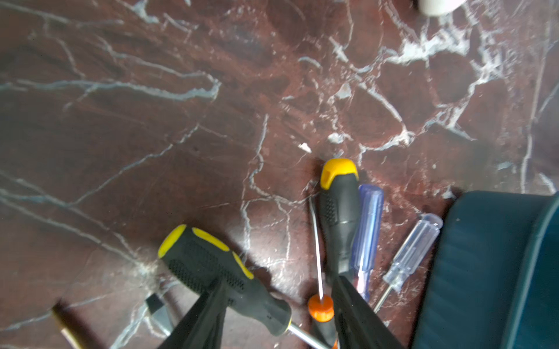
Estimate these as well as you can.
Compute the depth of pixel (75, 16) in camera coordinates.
85 millimeters

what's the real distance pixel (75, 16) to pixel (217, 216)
107 millimeters

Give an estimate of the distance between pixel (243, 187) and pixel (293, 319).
104 millimeters

